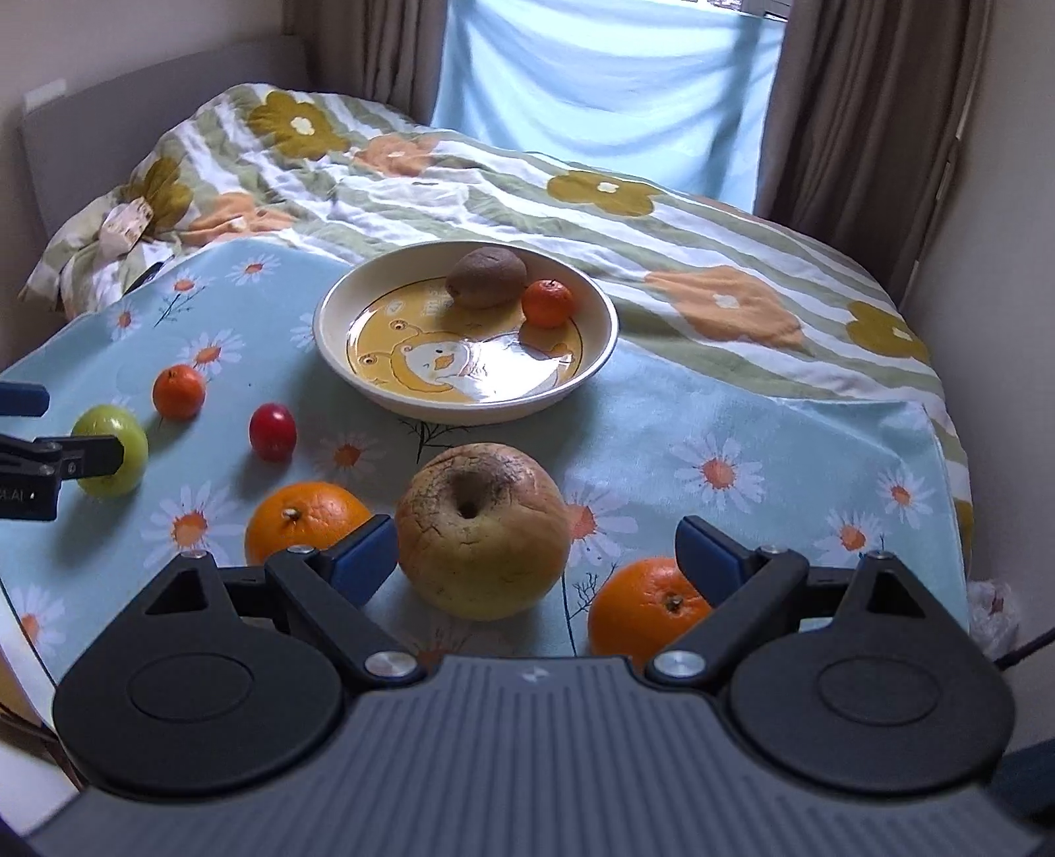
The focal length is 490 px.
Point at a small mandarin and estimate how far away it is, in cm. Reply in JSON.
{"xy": [548, 302], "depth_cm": 33.9}
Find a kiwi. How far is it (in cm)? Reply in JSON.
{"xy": [486, 277], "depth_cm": 34.2}
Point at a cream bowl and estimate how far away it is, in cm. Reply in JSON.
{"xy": [343, 310], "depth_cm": 32.4}
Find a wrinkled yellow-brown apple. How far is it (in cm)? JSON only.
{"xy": [483, 531], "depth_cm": 17.1}
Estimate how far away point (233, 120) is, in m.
0.966
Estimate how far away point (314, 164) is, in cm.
105.5
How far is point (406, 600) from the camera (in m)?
0.204
